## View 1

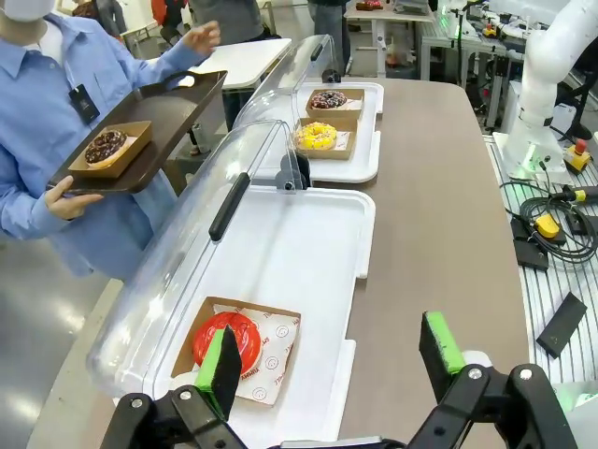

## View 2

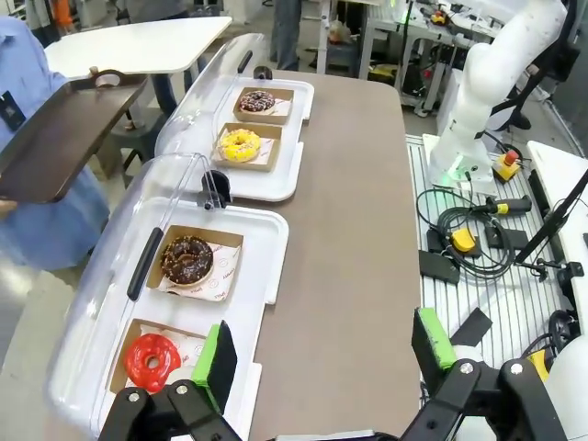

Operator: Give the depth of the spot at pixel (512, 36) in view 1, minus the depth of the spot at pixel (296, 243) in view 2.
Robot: 38.0 inches.
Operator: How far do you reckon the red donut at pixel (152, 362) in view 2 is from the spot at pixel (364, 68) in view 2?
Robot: 86.5 inches.
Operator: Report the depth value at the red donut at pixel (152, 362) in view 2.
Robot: 17.6 inches.
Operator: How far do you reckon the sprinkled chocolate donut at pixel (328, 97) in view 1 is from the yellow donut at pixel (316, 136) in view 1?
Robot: 7.0 inches.
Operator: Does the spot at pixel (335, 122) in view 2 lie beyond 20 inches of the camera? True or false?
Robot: True.
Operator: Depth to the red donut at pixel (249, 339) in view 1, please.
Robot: 16.4 inches.
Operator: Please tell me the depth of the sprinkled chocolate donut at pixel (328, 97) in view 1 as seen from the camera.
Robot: 32.6 inches.
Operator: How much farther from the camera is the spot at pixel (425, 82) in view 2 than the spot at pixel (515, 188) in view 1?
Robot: 60.5 inches.
